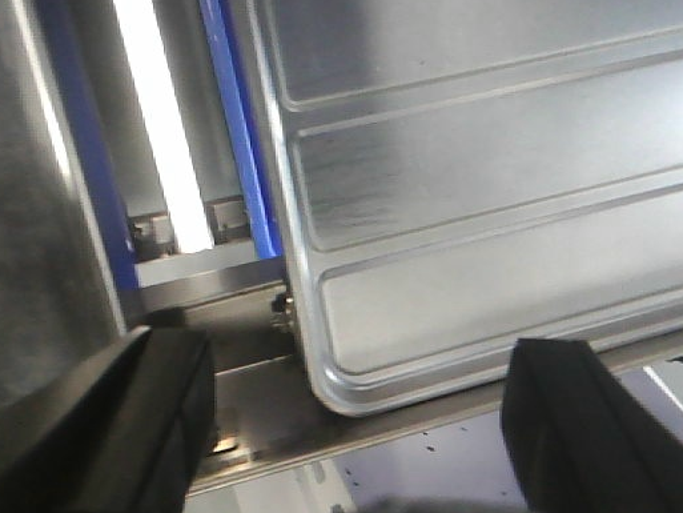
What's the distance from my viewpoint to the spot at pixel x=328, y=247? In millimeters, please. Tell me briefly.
Close to 184 millimetres.
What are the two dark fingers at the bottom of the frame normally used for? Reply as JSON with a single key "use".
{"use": "gripping and holding objects"}
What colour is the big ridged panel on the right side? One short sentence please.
The ridged panel is silver-grey.
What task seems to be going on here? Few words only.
Possibly reaching toward a ridged metal panel
